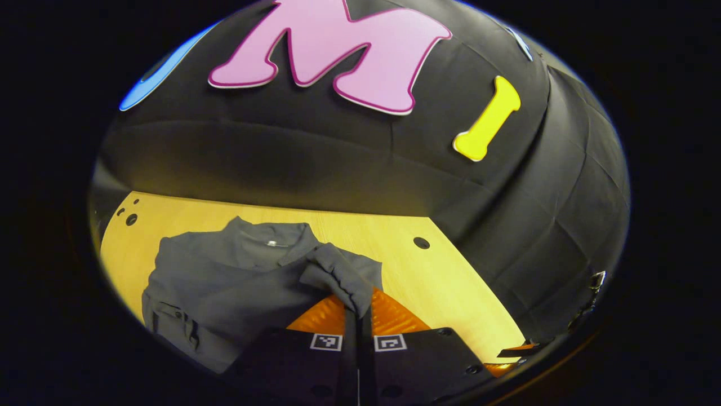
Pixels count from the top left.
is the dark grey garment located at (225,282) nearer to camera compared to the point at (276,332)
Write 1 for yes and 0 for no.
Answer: 0
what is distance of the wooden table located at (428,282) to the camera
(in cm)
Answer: It's 36.0 cm away.
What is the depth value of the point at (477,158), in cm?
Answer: It's roughly 39.1 cm from the lens.
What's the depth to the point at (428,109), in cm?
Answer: Its depth is about 27.1 cm.
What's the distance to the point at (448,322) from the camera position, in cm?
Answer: Roughly 26.4 cm from the viewpoint.
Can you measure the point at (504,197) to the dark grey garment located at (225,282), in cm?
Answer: The distance is about 83.3 cm.
